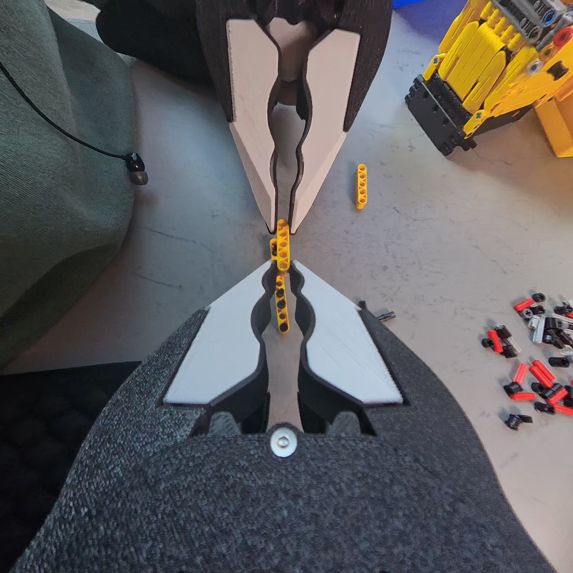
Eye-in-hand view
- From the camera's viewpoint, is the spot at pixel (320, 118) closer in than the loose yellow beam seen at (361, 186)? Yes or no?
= yes
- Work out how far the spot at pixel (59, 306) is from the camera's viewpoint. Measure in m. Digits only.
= 0.164
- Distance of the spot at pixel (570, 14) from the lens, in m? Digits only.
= 0.139
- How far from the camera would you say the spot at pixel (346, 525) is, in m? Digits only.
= 0.041
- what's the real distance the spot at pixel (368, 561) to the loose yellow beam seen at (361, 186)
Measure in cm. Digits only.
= 21.4
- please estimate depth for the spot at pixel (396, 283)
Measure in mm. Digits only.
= 190
